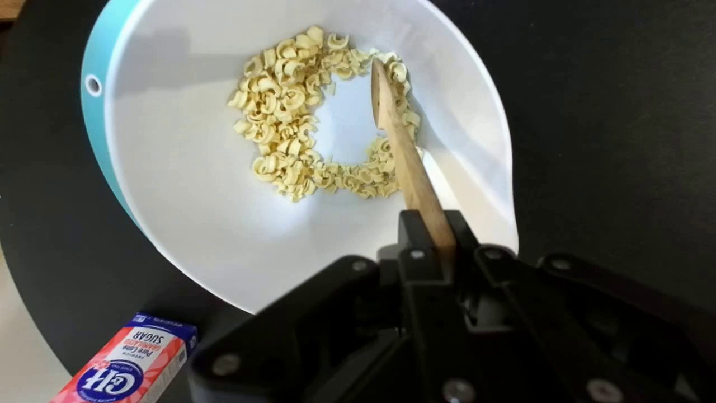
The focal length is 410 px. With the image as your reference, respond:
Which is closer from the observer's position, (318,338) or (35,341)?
(318,338)

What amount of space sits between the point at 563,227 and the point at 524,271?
36.1cm

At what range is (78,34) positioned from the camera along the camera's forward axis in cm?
45.3

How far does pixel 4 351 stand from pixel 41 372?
111mm

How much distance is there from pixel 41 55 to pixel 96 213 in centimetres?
20.4

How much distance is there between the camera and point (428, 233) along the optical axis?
148 mm

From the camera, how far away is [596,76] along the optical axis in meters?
0.370

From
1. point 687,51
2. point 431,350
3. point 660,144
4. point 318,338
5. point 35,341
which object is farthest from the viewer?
point 35,341

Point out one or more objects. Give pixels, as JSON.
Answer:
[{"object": "white bowl", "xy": [184, 157]}, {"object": "wooden spoon", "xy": [410, 167]}]

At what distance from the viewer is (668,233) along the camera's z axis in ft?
1.376

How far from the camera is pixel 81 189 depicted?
547 millimetres

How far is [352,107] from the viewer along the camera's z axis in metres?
0.376

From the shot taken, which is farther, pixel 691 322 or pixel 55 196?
pixel 55 196

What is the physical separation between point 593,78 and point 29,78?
0.618 metres

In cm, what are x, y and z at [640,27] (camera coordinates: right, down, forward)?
(23.7, -14.8, 34.8)

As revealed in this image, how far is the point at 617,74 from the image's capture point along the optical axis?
366 mm

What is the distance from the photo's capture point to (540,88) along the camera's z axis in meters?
0.384

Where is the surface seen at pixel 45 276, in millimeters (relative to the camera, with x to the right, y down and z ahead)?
(-487, 115, 636)
